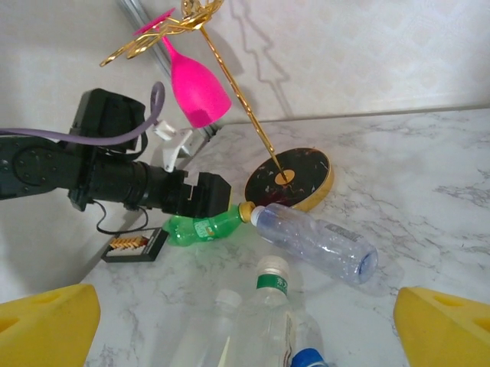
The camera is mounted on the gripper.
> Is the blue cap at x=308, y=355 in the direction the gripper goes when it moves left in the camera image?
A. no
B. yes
A.
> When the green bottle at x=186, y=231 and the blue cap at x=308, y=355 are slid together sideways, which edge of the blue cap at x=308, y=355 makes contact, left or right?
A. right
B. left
B.
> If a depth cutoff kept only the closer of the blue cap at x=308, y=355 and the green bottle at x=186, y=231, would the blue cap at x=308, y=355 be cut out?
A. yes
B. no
B.
